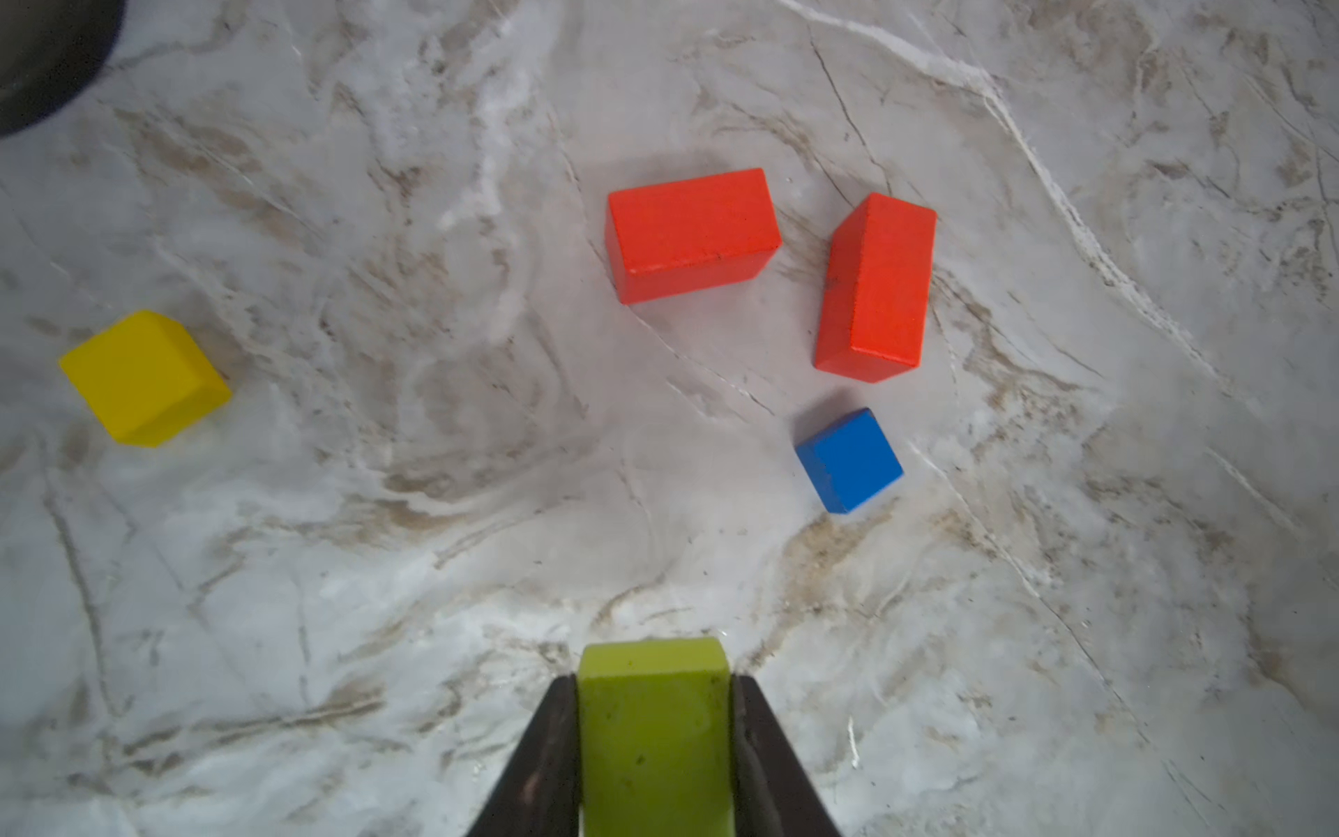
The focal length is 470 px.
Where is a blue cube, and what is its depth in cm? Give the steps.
Position in the image: (849, 461)
Edges: (829, 426), (870, 499)
Size in the image = sqrt((870 - 829)^2 + (499 - 426)^2) = 84 px
Physical size ≈ 3.1 cm
Depth = focal length * physical size / size in the image = 470 * 3.1 / 84 = 17.3 cm
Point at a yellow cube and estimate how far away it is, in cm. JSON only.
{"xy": [145, 377], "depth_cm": 15.2}
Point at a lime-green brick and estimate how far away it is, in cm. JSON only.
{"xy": [653, 740], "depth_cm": 8.4}
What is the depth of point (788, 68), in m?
0.214
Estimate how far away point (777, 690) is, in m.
0.188
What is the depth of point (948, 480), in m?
0.208
